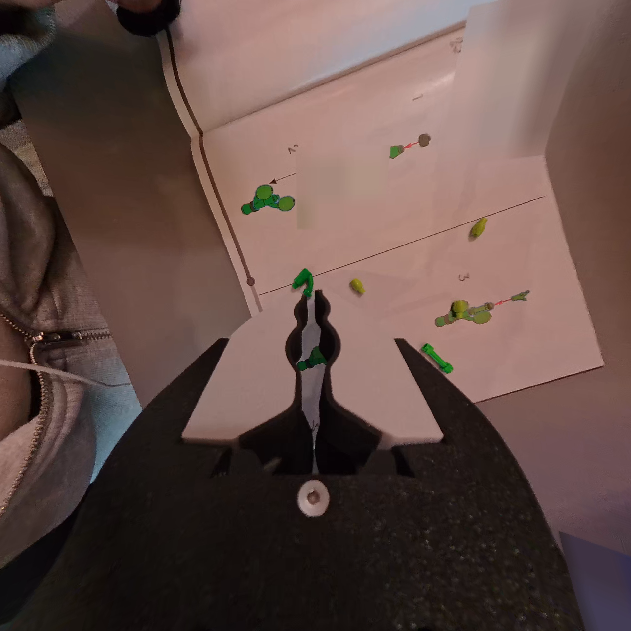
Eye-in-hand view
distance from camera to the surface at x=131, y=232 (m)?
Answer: That's 0.159 m.
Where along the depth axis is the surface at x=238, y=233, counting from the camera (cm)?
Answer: Estimated at 15.4 cm.
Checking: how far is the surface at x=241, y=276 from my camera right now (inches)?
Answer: The depth is 6.1 in.
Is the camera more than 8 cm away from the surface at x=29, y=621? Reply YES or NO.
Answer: NO.
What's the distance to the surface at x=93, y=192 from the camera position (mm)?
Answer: Depth: 159 mm.
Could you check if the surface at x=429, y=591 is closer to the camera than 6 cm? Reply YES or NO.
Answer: YES.
